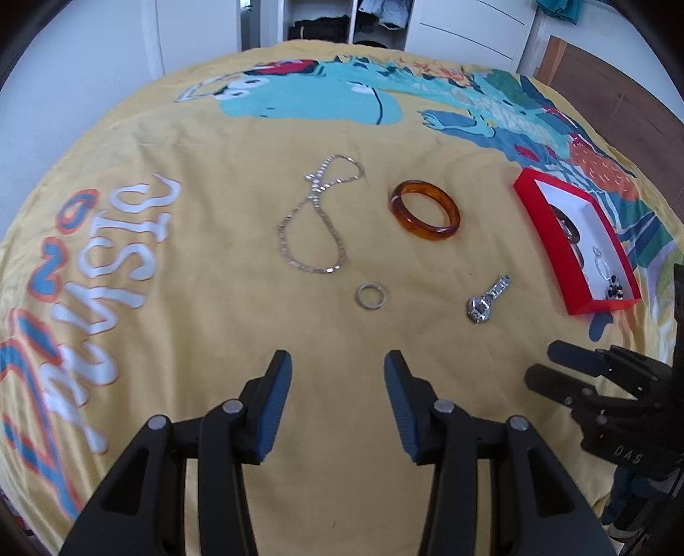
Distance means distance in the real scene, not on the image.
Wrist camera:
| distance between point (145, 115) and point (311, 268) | 53.9 cm |
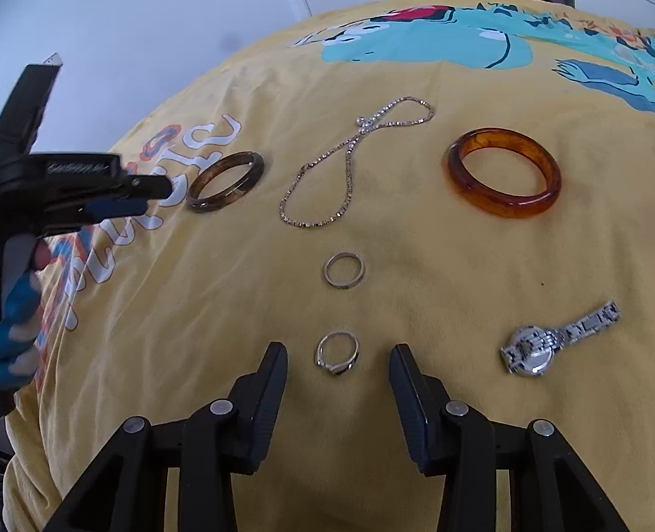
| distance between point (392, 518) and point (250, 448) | 6.8 cm |
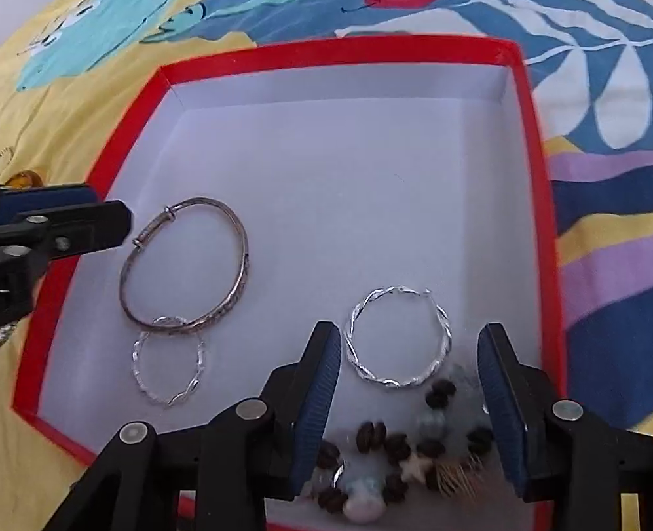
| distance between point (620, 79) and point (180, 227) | 26.3 cm |
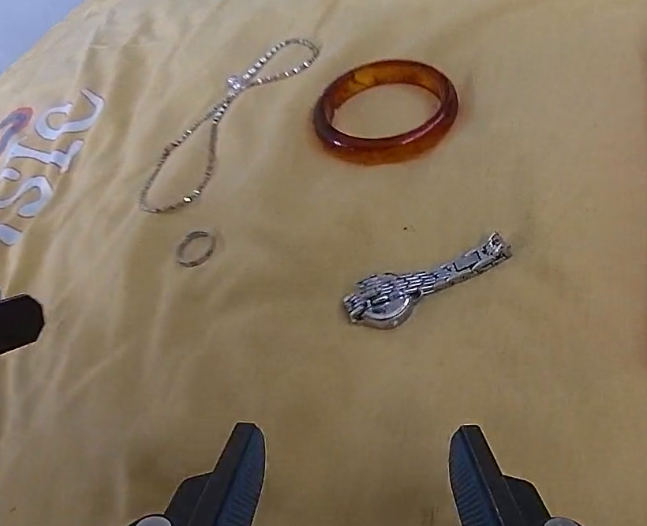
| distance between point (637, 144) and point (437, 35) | 14.5 cm |
